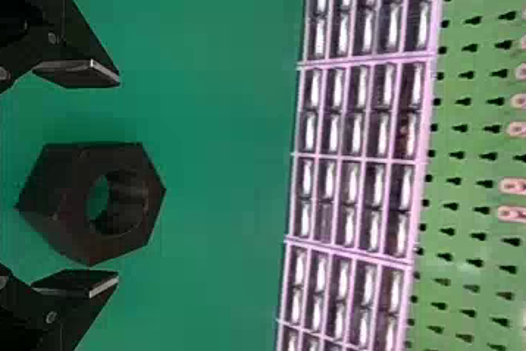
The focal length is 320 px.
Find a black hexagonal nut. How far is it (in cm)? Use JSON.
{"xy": [59, 182], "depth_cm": 20.7}
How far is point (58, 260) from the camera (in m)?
0.25
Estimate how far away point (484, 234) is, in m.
0.59
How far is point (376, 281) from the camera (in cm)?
53.2
